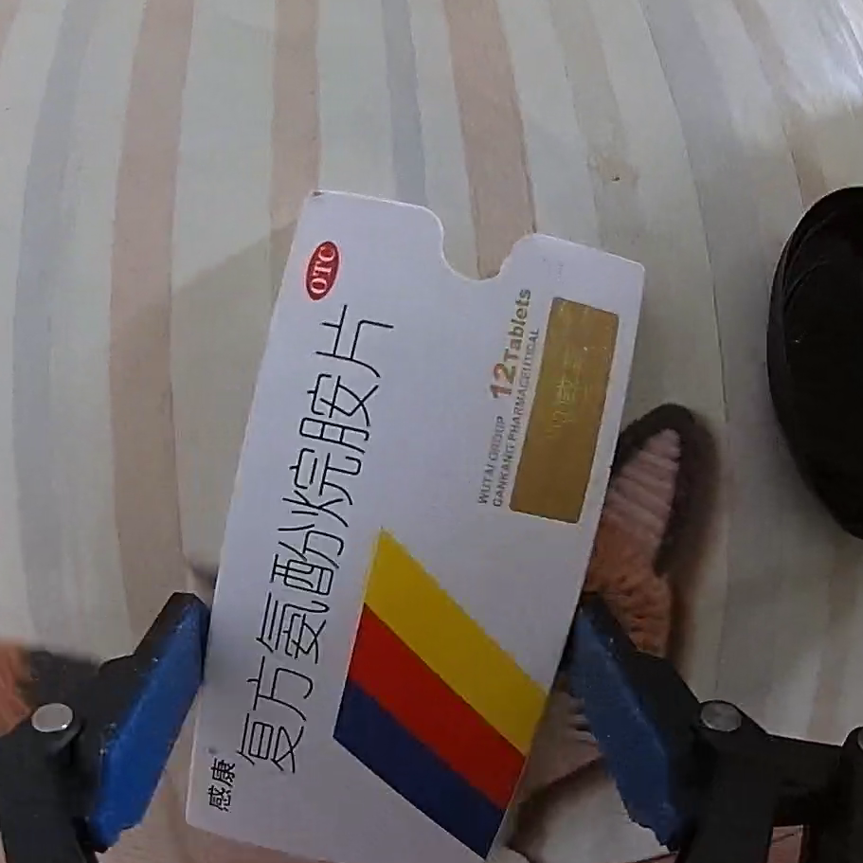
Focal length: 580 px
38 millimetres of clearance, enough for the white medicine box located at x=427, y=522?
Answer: no
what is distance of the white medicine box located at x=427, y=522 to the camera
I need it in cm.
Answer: That's 10.0 centimetres.
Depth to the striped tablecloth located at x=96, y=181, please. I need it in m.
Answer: Approximately 0.112 metres.
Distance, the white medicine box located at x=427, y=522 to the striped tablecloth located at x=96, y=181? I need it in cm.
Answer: Estimated: 10.5 centimetres.
